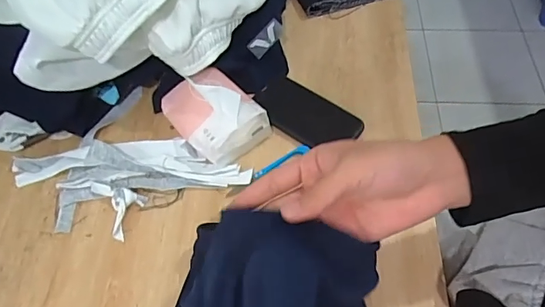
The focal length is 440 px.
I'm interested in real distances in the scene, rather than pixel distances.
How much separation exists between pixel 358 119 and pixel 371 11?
0.788ft

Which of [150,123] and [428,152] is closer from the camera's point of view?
[428,152]

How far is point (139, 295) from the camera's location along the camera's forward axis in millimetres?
480

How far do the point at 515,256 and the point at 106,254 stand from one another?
17.27 inches

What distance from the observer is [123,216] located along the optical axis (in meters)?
0.537

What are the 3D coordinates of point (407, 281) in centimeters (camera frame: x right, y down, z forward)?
(14.9, 14.1, 48.0)

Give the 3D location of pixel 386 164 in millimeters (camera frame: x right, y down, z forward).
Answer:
(88, 9, 337)

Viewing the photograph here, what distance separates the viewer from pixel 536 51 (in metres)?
1.814

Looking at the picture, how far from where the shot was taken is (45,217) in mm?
544

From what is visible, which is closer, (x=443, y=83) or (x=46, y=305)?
(x=46, y=305)

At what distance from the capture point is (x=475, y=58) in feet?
5.936

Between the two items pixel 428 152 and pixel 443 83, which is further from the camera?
pixel 443 83

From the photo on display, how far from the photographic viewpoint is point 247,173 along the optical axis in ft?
1.827

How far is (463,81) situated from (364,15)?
1209 mm

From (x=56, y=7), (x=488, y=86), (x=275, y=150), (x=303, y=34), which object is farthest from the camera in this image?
(x=488, y=86)

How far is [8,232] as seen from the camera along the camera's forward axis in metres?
0.540

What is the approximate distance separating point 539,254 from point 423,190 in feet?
0.535

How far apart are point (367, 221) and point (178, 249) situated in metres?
0.241

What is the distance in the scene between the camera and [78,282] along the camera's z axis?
493 millimetres

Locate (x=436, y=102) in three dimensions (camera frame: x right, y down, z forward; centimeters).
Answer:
(62.5, -19.3, 166.9)

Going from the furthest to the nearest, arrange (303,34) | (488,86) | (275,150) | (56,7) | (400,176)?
(488,86)
(303,34)
(275,150)
(56,7)
(400,176)

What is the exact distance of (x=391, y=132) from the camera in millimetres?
577

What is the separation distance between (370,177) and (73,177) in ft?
1.335
